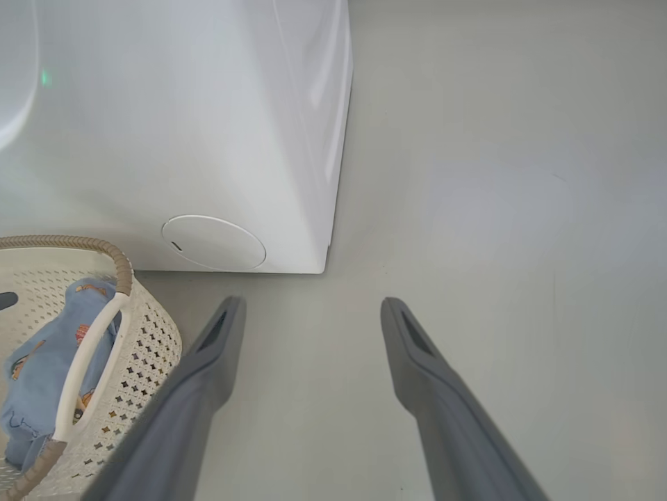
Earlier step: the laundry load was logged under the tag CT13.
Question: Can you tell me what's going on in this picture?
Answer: A two-fingered gripper is held open over a pale grey floor, with a white appliance and a basket holding blue patterned fabric nearby.

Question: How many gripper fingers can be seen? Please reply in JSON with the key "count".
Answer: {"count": 2}

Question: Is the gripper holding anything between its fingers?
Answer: No, there is nothing between the gripper's fingers.

Question: Is it pixel (638, 121) or the basket at (149, 327) that's farther from the camera? Tell me briefly.
Answer: Farther: pixel (638, 121)

Question: Distance of the round filter cap at (213, 242) from the lens, in cm? Tell me briefly.
Answer: Estimated at 33.0 centimeters.

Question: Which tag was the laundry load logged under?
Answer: Tag CT13

